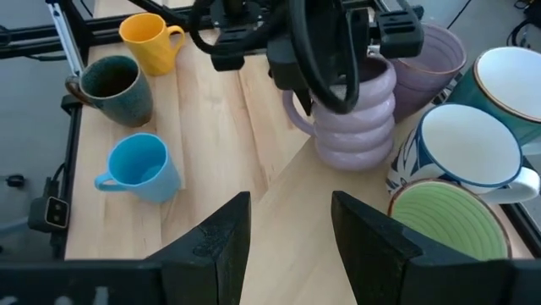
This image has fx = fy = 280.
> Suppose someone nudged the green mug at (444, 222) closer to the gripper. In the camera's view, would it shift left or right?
left
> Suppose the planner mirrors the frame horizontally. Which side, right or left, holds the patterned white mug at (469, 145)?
left
